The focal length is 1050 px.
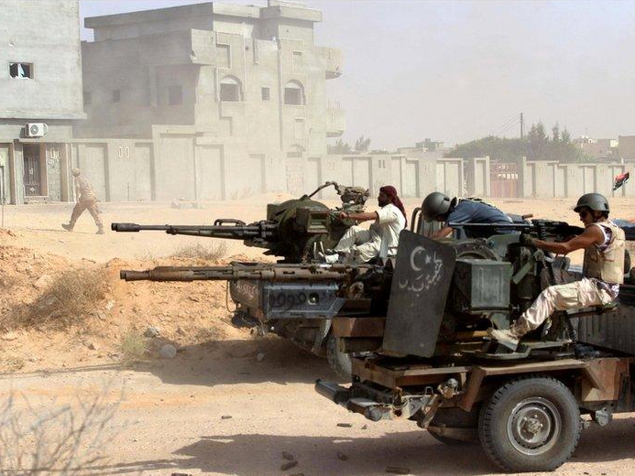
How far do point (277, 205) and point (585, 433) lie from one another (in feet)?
17.4

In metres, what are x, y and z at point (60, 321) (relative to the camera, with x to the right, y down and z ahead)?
(-3.47, 1.13, 14.28)

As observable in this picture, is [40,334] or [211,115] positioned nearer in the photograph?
[40,334]

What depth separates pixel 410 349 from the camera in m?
7.58

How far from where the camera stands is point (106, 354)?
44.4 feet

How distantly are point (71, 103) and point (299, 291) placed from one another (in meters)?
34.7

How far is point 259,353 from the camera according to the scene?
1329 cm

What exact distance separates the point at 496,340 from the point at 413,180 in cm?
4473

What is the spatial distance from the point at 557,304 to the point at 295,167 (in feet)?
137

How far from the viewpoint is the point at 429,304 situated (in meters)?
7.49

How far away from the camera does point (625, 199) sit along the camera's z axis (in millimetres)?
59308

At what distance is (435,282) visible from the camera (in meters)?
7.47

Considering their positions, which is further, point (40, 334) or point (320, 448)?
point (40, 334)

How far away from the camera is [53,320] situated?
14.3 m

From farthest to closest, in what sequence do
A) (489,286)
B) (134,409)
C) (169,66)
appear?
(169,66), (134,409), (489,286)

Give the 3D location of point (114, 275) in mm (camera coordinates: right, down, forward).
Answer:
(-2885, 529, 15096)

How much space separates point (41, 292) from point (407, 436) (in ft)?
24.2

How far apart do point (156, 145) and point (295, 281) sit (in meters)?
32.9

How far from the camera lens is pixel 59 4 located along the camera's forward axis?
140 ft

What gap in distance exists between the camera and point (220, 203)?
4085 centimetres

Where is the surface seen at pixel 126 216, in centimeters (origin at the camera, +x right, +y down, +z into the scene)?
(-596, -67, 3313)

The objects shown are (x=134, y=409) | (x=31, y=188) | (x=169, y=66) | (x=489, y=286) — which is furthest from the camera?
(x=169, y=66)

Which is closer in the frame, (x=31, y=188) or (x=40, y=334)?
(x=40, y=334)
